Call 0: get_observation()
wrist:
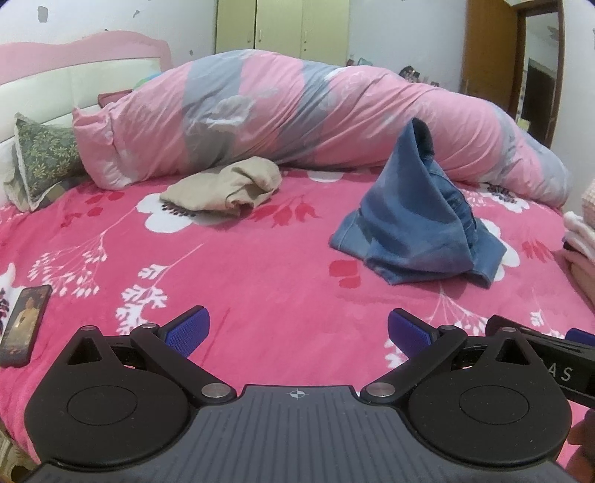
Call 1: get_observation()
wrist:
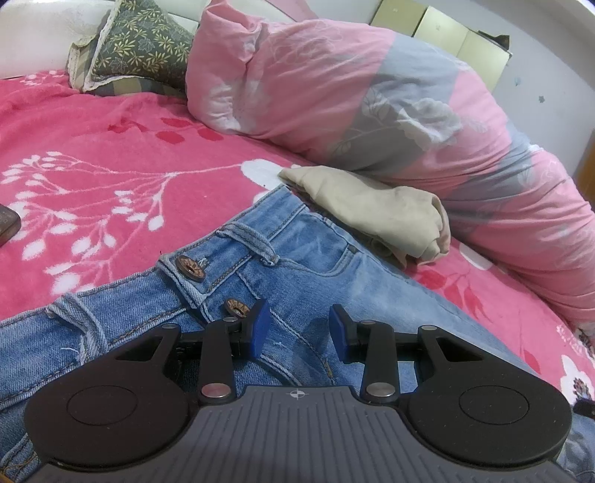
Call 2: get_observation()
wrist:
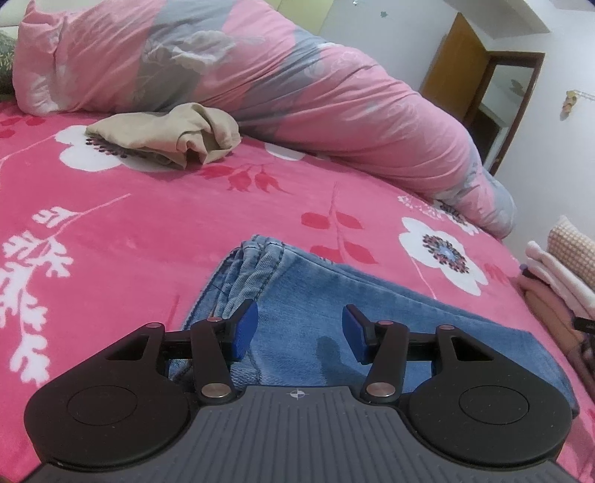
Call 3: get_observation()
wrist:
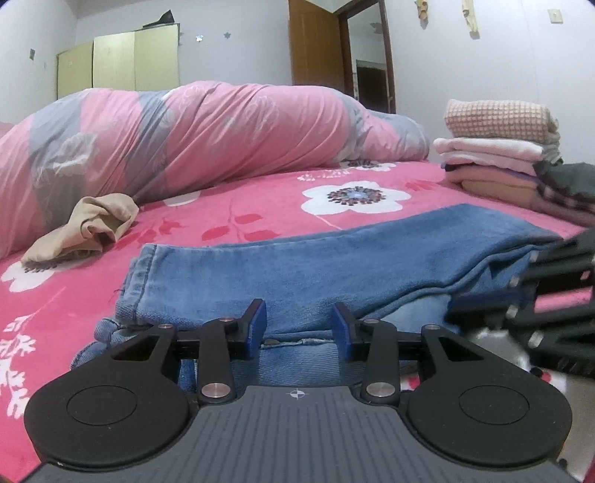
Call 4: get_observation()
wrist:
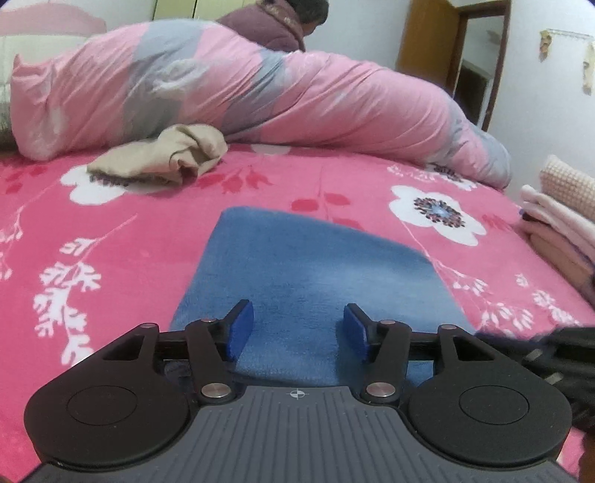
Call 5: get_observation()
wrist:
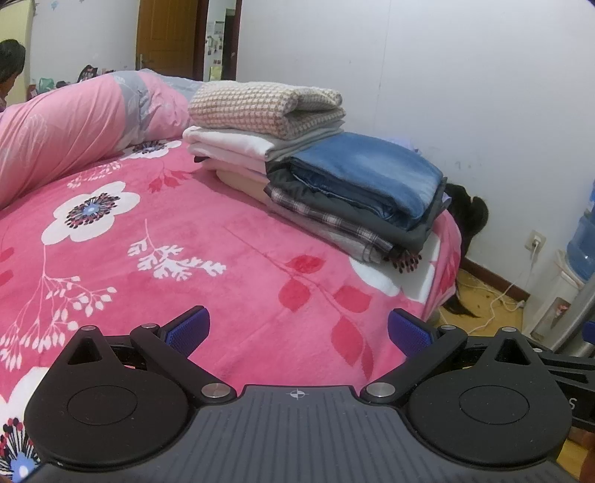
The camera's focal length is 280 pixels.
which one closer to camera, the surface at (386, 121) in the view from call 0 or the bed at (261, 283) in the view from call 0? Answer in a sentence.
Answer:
Between the surface at (386, 121) in the view from call 0 and the bed at (261, 283) in the view from call 0, the lens is nearest to the bed at (261, 283) in the view from call 0.
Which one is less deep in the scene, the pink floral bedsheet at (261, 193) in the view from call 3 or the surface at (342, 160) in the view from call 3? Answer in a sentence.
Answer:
Of the surface at (342, 160) in the view from call 3 and the pink floral bedsheet at (261, 193) in the view from call 3, the one nearer the lens is the pink floral bedsheet at (261, 193) in the view from call 3.
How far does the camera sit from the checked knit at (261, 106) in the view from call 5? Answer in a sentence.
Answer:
The scene depth at the checked knit at (261, 106) in the view from call 5 is 40.8 centimetres.
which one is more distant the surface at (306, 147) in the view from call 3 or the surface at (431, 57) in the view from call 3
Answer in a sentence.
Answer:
Comparing the surface at (431, 57) in the view from call 3 and the surface at (306, 147) in the view from call 3, the more distant object is the surface at (431, 57) in the view from call 3.
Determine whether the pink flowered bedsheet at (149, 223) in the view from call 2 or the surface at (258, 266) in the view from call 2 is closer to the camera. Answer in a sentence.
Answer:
Between the pink flowered bedsheet at (149, 223) in the view from call 2 and the surface at (258, 266) in the view from call 2, the one more in the foreground is the surface at (258, 266) in the view from call 2.
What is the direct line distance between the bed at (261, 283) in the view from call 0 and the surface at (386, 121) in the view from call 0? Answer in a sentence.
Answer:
The estimated distance from the surface at (386, 121) in the view from call 0 to the bed at (261, 283) in the view from call 0 is 47.7 centimetres.
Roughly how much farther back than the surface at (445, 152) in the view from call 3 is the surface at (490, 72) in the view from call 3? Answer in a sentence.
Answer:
Relative to the surface at (445, 152) in the view from call 3, the surface at (490, 72) in the view from call 3 is further back by 49.7 centimetres.
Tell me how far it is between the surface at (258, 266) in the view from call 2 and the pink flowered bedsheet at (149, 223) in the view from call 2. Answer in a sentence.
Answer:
From the surface at (258, 266) in the view from call 2 to the pink flowered bedsheet at (149, 223) in the view from call 2 it is 13.4 centimetres.
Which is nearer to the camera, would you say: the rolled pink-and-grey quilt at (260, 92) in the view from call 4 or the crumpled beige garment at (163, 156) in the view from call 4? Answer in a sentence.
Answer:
Of the rolled pink-and-grey quilt at (260, 92) in the view from call 4 and the crumpled beige garment at (163, 156) in the view from call 4, the shallower in depth is the crumpled beige garment.
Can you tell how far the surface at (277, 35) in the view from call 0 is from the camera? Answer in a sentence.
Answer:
The scene depth at the surface at (277, 35) in the view from call 0 is 162.2 centimetres.
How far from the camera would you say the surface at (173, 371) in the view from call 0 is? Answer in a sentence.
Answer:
Measured from the camera, the surface at (173, 371) in the view from call 0 is 6.6 centimetres away.
